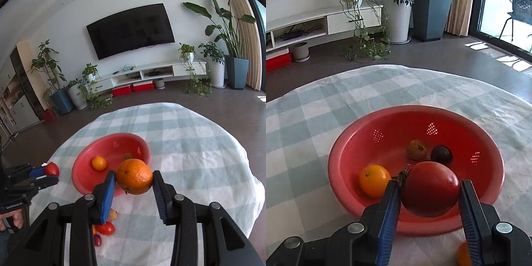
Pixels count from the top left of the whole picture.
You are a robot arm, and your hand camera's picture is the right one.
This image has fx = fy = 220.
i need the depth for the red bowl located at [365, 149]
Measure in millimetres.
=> Around 282 mm
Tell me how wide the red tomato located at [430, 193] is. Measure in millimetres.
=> Around 31 mm
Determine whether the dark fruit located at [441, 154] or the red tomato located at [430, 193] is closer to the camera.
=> The red tomato
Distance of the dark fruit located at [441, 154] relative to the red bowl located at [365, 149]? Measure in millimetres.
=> Around 103 mm
